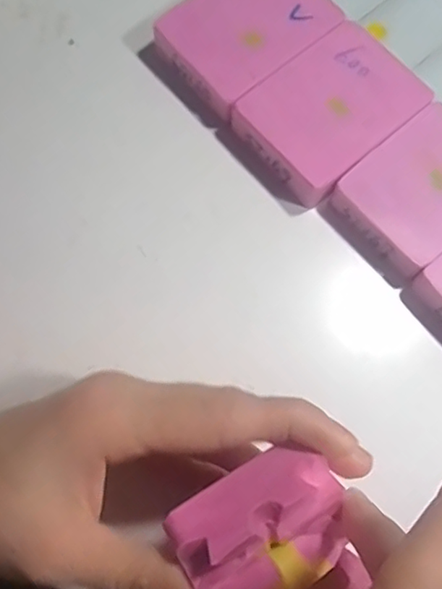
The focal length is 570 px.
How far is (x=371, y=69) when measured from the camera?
0.266 metres

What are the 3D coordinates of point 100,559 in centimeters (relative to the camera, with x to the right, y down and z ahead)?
(-3.6, 7.9, 16.9)

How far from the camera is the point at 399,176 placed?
0.838 feet

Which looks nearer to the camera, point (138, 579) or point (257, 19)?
point (138, 579)

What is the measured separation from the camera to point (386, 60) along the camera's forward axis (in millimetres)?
268

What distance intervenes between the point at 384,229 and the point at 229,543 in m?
0.153

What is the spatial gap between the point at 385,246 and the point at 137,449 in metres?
0.147

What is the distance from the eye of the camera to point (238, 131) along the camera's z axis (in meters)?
0.268

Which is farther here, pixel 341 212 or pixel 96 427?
pixel 341 212

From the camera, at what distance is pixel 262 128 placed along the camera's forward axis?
0.258 meters

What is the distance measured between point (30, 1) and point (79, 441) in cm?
24.2

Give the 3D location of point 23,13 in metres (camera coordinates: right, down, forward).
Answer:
(-0.103, -0.147, 0.294)

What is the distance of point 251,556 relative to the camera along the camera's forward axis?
6.82 inches

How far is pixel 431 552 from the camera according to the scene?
0.118 m

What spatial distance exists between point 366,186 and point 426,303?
0.058 m

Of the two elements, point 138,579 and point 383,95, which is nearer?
point 138,579

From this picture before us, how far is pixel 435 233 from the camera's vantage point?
25.1cm

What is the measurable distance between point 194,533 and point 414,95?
21.4 centimetres

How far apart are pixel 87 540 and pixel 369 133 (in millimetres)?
202

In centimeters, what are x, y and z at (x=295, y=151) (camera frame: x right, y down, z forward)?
(3.3, -6.4, 25.5)

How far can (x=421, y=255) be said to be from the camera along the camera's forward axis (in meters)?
0.248
